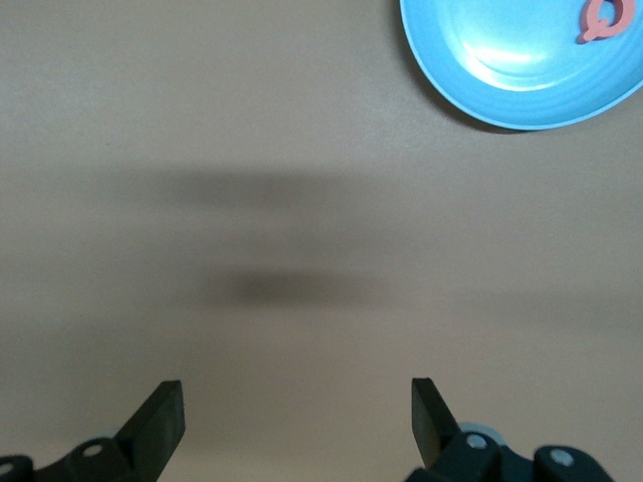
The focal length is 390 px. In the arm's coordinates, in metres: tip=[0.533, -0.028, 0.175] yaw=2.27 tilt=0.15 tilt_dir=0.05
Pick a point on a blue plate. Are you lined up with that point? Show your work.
Blue plate: pixel (505, 59)
Spot straight below the gripper: (327, 263)
Offset right in the picture ≈ 0.134 m
Offset up in the picture ≈ 0.161 m
Picture right, in the arm's axes = (cos(yaw), sin(yaw)) = (cos(2.27), sin(2.27)) = (-0.644, 0.765)
Picture up, in the arm's axes = (-sin(yaw), cos(yaw)) = (-0.765, -0.644)
Move = offset right * picture right + offset up * picture up = 0.134 * (-0.644, 0.765) + 0.161 * (-0.765, -0.644) = (-0.209, -0.001) m
Goal = tip + move = (0.533, -0.028) + (-0.209, -0.001) = (0.324, -0.029) m
Distance to move = sqrt((-0.209)^2 + (-0.001)^2) = 0.209 m
Lined up (within 0.02 m)? 0.209 >= 0.02, so no
